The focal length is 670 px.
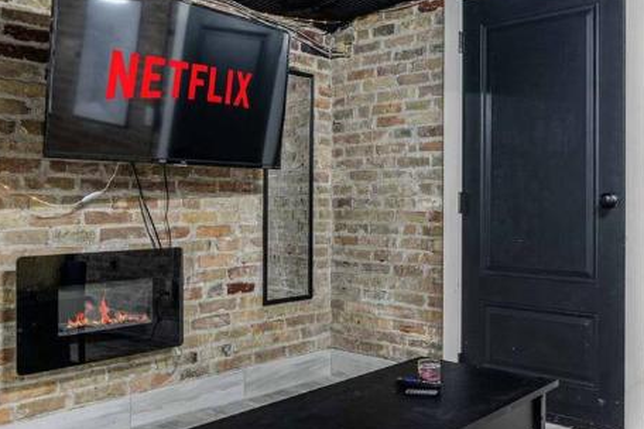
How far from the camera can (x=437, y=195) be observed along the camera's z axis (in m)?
3.77

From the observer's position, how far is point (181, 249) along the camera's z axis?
3657mm

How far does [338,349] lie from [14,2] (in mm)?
2640

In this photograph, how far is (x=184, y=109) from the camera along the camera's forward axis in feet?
10.6

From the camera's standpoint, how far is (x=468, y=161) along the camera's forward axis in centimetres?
355

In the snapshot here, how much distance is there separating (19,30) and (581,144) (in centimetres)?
257

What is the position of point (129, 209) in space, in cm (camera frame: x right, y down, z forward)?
(-94, -3, 348)

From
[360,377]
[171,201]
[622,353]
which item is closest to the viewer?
[360,377]

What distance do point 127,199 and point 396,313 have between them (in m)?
1.64

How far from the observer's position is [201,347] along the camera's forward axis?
12.4 feet

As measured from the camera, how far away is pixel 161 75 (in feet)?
10.2

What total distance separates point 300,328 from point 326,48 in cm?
179

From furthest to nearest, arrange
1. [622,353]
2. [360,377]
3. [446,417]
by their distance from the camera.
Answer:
[622,353]
[360,377]
[446,417]

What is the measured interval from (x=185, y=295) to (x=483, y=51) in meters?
2.04

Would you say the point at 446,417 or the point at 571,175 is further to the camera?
the point at 571,175

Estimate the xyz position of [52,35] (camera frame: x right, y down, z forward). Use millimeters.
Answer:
(-1037, -705, 2766)

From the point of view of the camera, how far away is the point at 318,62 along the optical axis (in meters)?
4.31

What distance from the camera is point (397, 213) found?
3.99m

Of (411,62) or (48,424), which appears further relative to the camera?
(411,62)

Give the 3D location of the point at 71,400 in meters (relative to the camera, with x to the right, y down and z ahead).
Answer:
(-1.13, 0.85, 3.30)

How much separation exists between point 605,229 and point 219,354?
2176mm

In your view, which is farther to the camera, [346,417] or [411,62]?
[411,62]

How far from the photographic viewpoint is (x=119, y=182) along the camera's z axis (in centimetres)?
345
